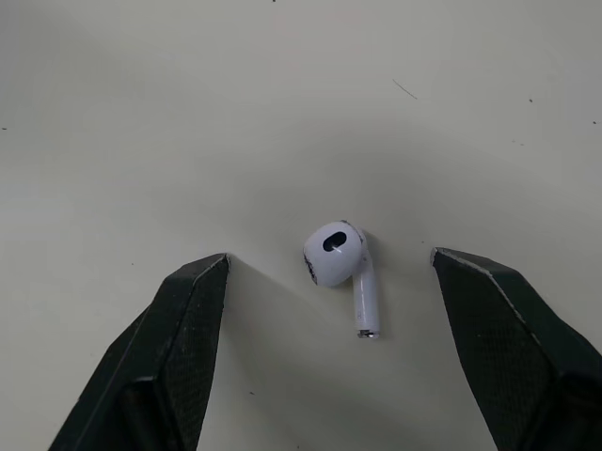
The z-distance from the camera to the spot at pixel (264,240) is 10.3 centimetres.
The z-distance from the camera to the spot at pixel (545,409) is 6.0 centimetres.
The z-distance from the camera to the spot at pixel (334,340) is 9.8 centimetres.
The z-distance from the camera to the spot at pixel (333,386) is 9.5 centimetres.
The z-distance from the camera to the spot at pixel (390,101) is 11.2 centimetres.
